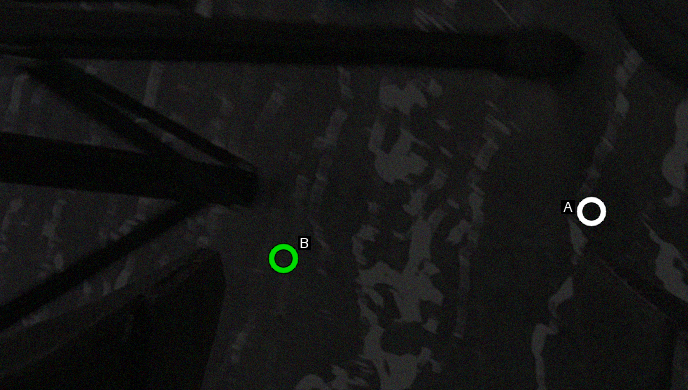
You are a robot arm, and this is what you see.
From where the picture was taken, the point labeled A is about 20.7 centimeters away.
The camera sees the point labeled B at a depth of 32.4 centimeters.
